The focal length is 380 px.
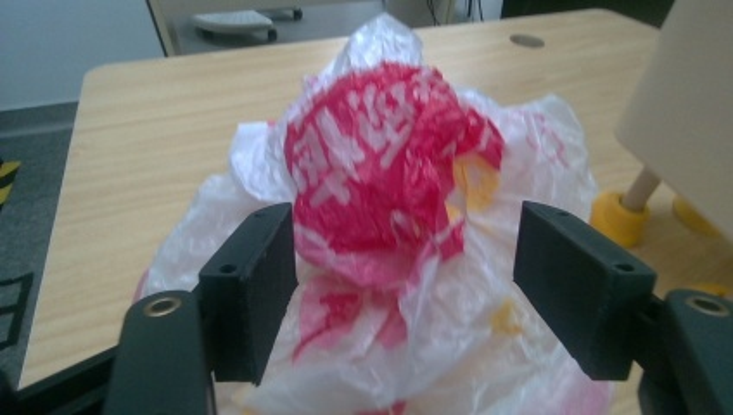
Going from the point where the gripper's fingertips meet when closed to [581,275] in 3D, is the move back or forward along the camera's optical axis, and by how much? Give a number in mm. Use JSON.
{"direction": "back", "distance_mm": 37}

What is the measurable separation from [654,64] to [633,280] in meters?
0.183

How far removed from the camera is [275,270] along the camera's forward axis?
0.270 feet

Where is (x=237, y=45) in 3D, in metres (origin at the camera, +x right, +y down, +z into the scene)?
(-0.617, -0.775, 1.795)

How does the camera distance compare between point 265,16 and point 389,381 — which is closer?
point 389,381

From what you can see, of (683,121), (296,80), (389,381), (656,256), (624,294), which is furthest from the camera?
(296,80)

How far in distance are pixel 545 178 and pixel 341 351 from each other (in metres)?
0.126

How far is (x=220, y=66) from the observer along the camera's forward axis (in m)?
0.417

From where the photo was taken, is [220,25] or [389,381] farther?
[220,25]

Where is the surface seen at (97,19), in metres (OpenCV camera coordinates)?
(-0.832, -0.580, 1.153)

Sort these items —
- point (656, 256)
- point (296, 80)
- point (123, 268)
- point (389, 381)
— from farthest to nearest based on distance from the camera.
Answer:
point (296, 80) → point (656, 256) → point (123, 268) → point (389, 381)

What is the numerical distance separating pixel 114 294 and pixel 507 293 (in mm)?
209

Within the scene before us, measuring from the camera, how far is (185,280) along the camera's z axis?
16.9 cm

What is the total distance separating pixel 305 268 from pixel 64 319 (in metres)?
0.139

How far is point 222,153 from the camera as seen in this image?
0.306 meters

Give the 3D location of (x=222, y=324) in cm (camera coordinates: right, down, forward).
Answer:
(-2.6, 2.1, 6.8)

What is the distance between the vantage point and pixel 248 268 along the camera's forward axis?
6.9 cm

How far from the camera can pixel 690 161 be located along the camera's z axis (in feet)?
0.593

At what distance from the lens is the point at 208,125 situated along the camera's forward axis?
333 mm

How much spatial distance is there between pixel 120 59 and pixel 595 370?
1553 millimetres

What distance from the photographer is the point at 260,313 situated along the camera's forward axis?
2.86 inches

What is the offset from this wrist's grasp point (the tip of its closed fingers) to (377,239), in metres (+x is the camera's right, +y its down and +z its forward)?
(-0.006, 0.007, 0.042)

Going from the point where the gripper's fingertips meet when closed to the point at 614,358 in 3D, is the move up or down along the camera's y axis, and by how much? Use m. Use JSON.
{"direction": "down", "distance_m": 0.023}

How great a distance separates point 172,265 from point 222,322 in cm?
12.2

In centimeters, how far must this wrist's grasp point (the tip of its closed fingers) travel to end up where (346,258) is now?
4.9

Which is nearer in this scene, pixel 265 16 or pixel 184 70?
pixel 184 70

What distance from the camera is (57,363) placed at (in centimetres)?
18.3
